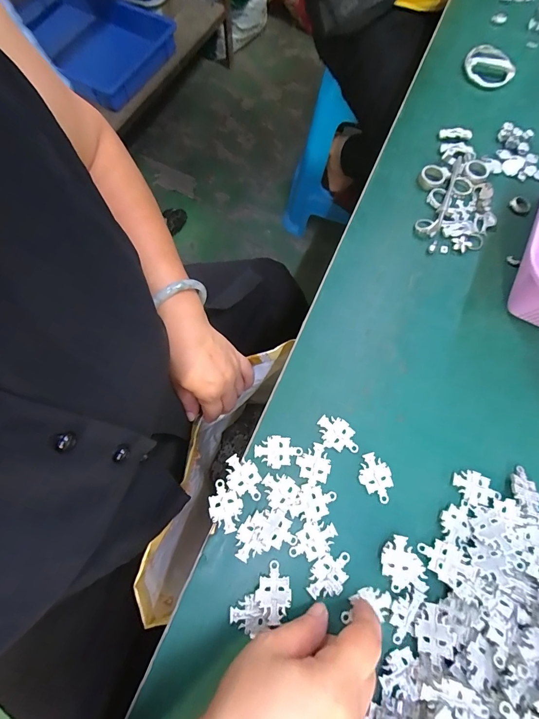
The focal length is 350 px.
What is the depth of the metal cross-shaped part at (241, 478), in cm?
27.3
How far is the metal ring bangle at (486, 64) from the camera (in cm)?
42.9
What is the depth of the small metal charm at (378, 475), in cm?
27.7
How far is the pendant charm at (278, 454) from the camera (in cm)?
28.0
